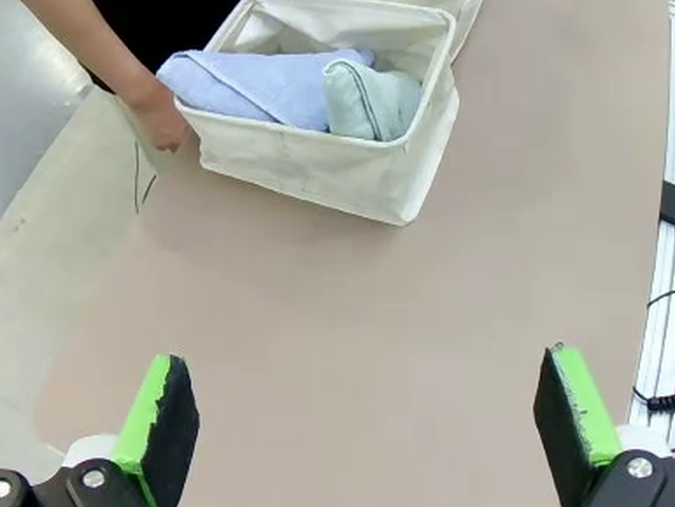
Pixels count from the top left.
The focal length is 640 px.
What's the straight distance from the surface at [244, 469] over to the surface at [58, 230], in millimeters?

about 1493 mm

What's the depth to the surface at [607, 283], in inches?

about 25.8 in

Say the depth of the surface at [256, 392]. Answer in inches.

about 25.0 in

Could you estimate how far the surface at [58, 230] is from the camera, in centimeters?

about 184.6 cm

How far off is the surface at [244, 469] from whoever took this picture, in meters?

about 0.598 m

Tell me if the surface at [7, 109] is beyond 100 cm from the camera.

yes

